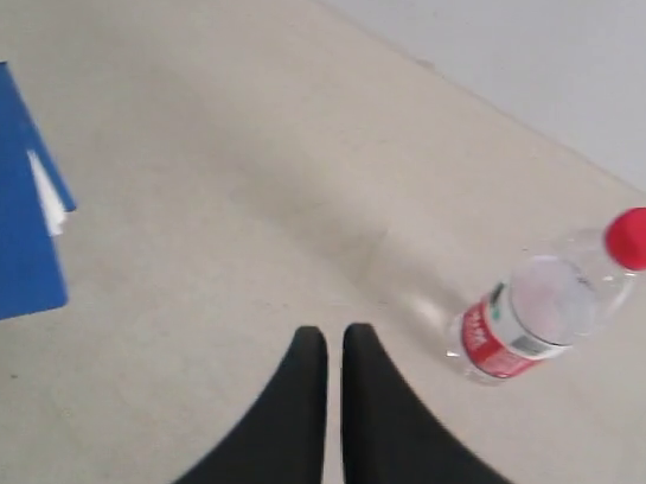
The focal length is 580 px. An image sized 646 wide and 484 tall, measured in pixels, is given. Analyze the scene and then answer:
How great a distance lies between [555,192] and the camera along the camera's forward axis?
1.999 feet

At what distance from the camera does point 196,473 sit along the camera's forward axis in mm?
71

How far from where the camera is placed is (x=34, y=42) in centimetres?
60.3

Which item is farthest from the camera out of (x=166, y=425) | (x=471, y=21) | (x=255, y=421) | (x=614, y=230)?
(x=471, y=21)

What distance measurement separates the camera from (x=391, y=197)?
0.577 m

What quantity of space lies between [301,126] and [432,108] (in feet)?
0.496

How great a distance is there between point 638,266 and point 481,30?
333mm

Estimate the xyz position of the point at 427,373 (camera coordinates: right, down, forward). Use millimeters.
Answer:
(88, 110, 499)

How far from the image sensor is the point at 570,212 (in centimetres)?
60.0

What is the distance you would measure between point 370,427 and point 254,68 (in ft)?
1.954

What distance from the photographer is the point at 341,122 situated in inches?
24.10

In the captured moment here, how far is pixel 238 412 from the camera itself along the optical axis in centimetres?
46.2

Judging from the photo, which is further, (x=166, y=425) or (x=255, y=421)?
(x=166, y=425)

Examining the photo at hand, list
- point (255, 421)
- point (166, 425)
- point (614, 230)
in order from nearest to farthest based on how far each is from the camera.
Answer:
point (255, 421)
point (614, 230)
point (166, 425)

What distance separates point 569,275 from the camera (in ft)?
1.159

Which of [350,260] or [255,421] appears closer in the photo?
[255,421]

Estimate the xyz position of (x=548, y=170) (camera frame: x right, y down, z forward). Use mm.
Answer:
(243, -77, 622)

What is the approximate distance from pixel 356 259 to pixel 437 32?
25.7cm

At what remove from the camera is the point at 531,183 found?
61.1cm

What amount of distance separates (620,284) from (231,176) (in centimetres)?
35.4

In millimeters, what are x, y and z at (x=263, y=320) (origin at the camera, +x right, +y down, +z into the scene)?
(-50, 66, 499)

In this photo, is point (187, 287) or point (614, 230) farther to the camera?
point (187, 287)

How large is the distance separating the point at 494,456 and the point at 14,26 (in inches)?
24.27
